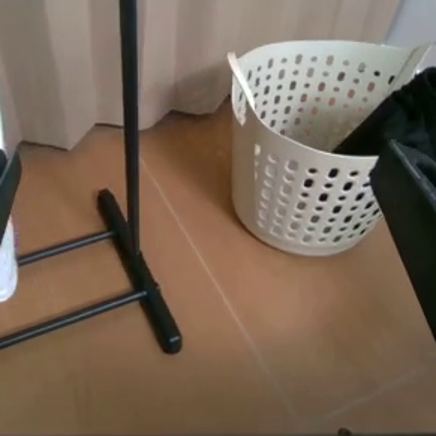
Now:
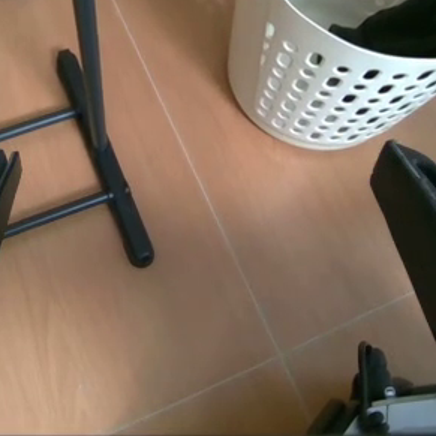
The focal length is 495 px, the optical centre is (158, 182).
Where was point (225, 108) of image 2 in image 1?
[232, 229]
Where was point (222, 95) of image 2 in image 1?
[229, 219]
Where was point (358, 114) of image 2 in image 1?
[335, 213]
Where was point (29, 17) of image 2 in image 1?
[75, 171]
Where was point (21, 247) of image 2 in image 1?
[67, 339]
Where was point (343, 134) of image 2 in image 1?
[328, 235]
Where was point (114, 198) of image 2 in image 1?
[147, 295]
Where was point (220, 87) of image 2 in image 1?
[228, 214]
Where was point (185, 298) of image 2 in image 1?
[211, 379]
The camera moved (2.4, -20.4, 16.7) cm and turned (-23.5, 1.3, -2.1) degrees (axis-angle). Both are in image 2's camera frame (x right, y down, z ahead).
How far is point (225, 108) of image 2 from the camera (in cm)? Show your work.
Match in image 1: (232, 229)
Lens distortion: small
With the camera's turn undone = (232, 229) rotated by (23.5, -1.3, 2.1) degrees = (226, 23)
Shift in y = 23 − 108 = -85 px
Pixels from centre = 23 − 182 = -159 px
Depth = (focal length × move down − pixels from centre × move ahead) / shift = (495 × (-20.4) − (-159) × 16.7) / (-85) = (-10098 − (-2655.3)) / (-85) = -7442.7 / (-85) = 87.6 cm
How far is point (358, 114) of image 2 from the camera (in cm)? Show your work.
Match in image 1: (335, 213)
Lens distortion: small
With the camera's turn undone = (335, 213) rotated by (23.5, -1.3, 2.1) degrees = (335, 10)
Shift in y = 10 − 114 = -104 px
Pixels from centre = 10 − 182 = -172 px
Depth = (focal length × move down − pixels from centre × move ahead) / shift = (495 × (-20.4) − (-172) × 16.7) / (-104) = (-10098 − (-2872.4)) / (-104) = -7225.6 / (-104) = 69.5 cm
